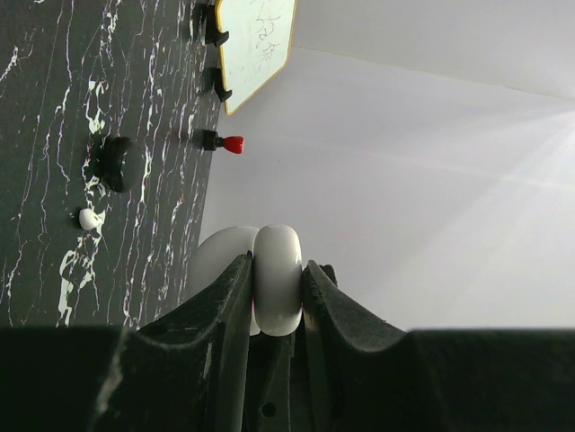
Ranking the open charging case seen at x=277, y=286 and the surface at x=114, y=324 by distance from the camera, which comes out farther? The surface at x=114, y=324
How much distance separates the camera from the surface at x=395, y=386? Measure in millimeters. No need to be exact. Around 37 millimetres
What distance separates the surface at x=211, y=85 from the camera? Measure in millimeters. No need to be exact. Around 691 millimetres
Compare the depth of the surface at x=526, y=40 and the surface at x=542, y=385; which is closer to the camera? The surface at x=542, y=385
